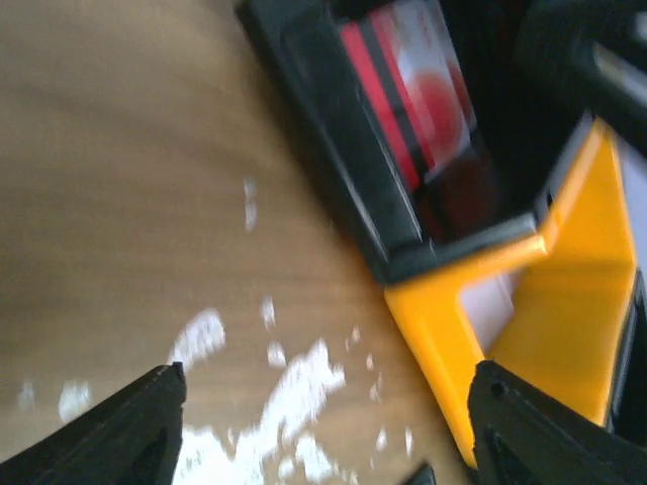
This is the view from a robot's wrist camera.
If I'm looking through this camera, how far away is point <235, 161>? 15.4 cm
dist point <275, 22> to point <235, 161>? 5.1 cm
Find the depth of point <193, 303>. 14.1 cm
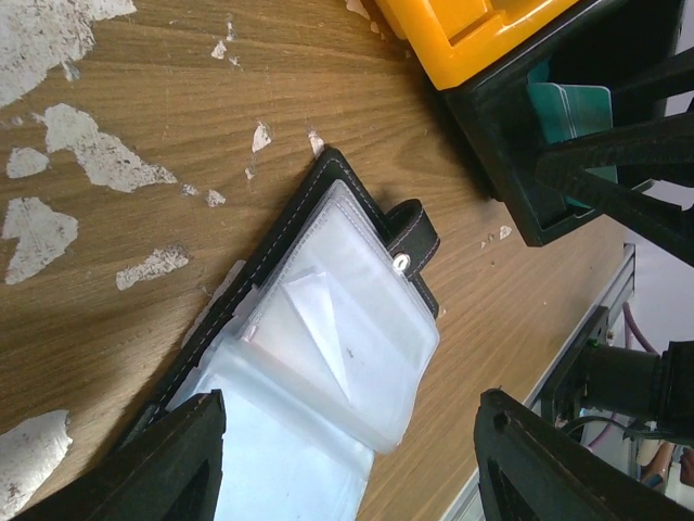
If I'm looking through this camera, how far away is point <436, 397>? 22.5 cm
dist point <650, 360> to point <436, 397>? 27.0 cm
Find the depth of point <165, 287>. 11.3 cm
